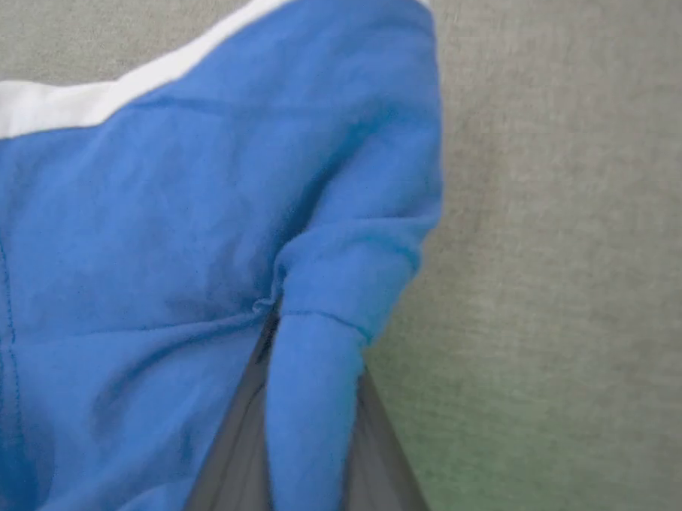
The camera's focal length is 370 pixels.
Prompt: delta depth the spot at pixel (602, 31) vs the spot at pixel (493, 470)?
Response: Roughly 4.1cm

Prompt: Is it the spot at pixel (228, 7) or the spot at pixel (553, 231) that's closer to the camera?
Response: The spot at pixel (553, 231)

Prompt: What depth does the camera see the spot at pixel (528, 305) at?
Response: Roughly 11.5cm

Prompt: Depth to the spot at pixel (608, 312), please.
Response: Roughly 11.1cm

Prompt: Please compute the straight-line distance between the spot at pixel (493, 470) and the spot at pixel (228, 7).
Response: Roughly 22.4cm

